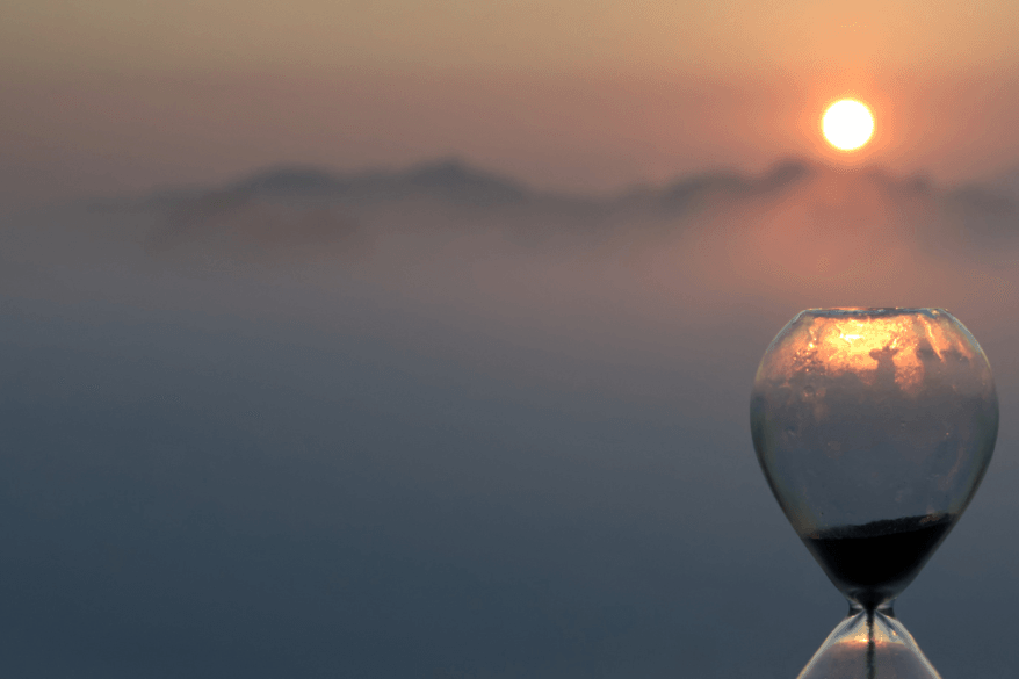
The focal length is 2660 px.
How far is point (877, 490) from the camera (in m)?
0.65
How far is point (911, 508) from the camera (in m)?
0.65
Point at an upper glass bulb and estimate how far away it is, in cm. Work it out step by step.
Position in the image: (874, 436)
Edge pixels: (867, 606), (879, 308)
Size in pixels = √((879 − 867)² + (606 − 308)²) = 298 px
True size ≈ 7.3 cm
Distance from the camera = focal length × true size / size in pixels = 2660 × 7.3 / 298 = 65.2 cm
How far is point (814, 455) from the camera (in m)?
0.65
